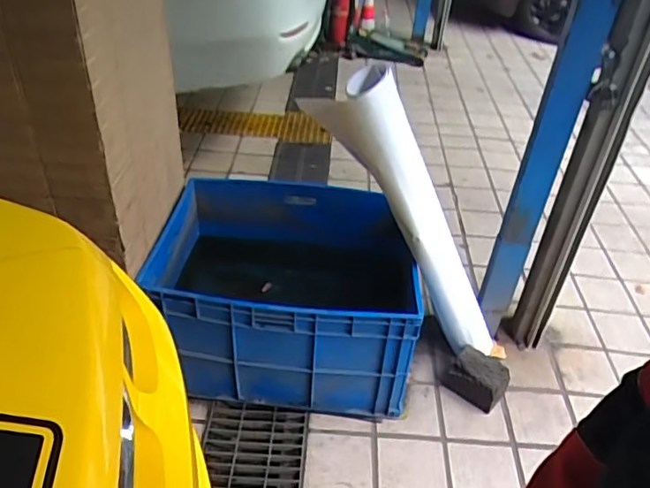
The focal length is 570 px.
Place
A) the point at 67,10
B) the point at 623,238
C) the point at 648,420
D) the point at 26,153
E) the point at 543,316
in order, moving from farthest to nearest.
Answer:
1. the point at 623,238
2. the point at 543,316
3. the point at 26,153
4. the point at 67,10
5. the point at 648,420

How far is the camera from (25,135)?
1392 millimetres

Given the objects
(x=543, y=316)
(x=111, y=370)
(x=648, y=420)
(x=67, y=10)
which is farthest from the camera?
(x=543, y=316)

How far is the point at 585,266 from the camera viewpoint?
2.48 m

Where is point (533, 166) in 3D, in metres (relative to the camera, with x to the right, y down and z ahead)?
(0.606, -0.224, 1.656)

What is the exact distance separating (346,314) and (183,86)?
5.569 ft

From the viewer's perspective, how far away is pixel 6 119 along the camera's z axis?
4.499 ft

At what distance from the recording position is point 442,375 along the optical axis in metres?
1.95

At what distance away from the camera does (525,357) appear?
2014mm

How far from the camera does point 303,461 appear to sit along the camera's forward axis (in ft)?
5.64

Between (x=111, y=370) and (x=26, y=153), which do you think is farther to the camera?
(x=26, y=153)

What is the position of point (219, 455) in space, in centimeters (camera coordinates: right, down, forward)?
(-32.2, 64.6, 174.3)

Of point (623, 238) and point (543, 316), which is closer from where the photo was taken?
point (543, 316)

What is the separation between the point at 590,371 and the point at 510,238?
66.2cm

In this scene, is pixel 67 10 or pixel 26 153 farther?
pixel 26 153

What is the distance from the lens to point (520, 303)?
2054 mm

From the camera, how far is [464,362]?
1.89m

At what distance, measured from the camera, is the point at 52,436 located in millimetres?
573

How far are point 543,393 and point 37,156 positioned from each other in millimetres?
1708

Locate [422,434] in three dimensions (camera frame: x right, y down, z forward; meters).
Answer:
(0.307, 0.599, 1.795)

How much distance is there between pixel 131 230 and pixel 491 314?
49.33 inches

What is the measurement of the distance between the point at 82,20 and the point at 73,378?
0.84 meters

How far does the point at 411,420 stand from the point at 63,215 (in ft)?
3.97
